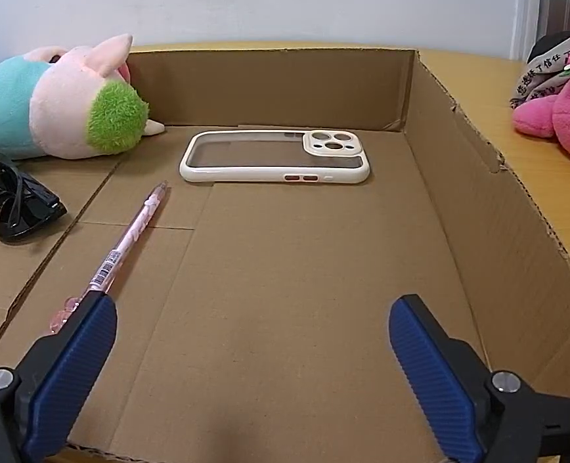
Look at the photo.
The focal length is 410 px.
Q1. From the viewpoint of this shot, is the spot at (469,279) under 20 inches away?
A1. Yes.

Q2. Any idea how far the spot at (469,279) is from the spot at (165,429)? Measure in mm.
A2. ~178 millimeters.

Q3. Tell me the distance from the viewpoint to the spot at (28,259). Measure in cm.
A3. ~23.1 centimeters.

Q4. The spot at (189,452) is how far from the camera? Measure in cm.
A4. ~14.8 centimeters.

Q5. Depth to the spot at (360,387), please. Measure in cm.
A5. ~17.5 centimeters.

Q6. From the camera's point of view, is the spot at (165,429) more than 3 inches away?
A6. Yes.

